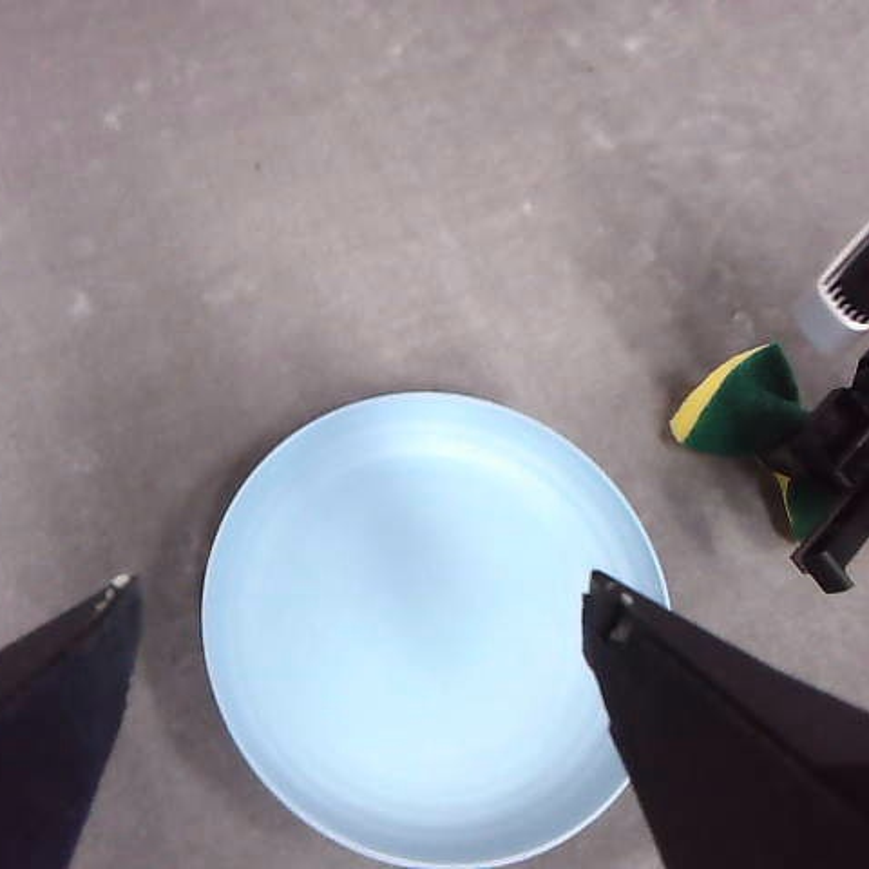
To aim the arm at the plate at column 431, row 625, jog it 3.1 centimetres right and 14.0 centimetres down.
Measured along the approach axis, the fingertips are short of the plate at column 431, row 625 by 20.5 centimetres.
